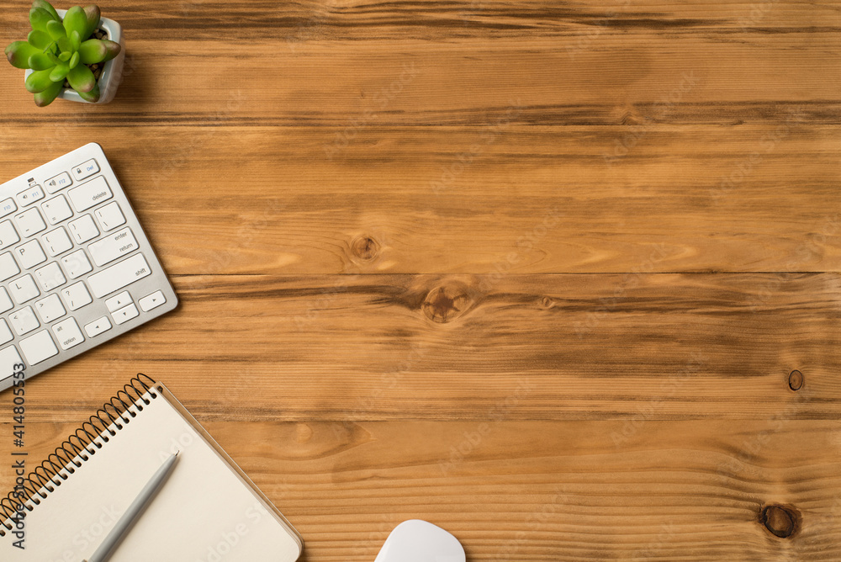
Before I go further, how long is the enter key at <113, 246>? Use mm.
31

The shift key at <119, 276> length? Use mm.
40

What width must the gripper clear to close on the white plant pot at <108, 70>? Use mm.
61

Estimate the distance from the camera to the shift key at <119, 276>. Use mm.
396

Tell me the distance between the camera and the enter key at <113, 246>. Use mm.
396

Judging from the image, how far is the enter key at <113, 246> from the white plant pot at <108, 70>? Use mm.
114

